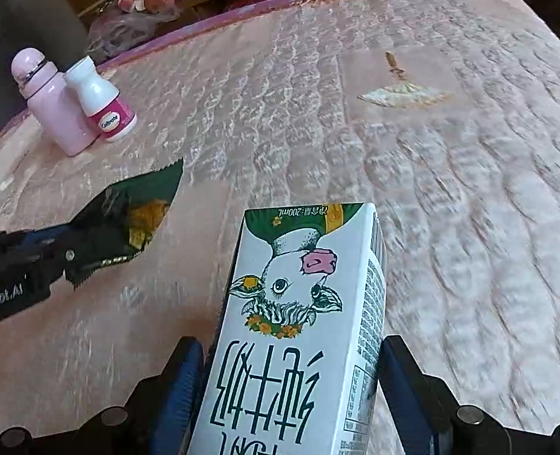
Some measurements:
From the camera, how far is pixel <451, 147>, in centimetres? 22.1
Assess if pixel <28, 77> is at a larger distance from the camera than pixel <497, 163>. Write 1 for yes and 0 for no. 1
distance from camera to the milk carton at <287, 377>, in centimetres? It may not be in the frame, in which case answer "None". 8.9
